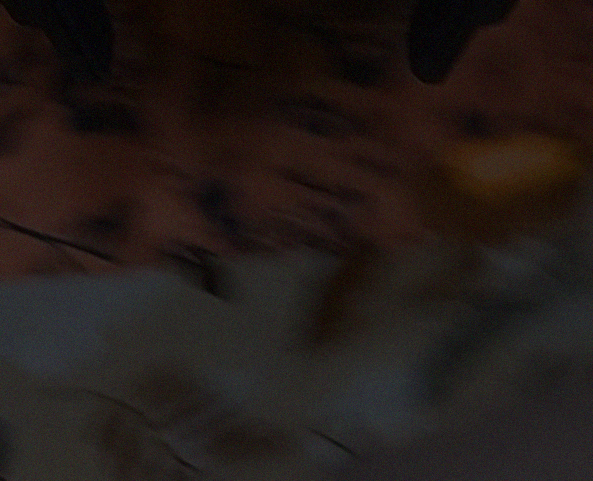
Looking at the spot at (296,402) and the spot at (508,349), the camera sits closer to the spot at (296,402).
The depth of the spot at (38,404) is 28.0 centimeters.
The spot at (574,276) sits 39.7 centimeters from the camera.
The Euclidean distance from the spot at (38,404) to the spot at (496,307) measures 32.4 centimeters.
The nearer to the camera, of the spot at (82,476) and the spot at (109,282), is the spot at (109,282).
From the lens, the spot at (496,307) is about 37.5 centimeters away.
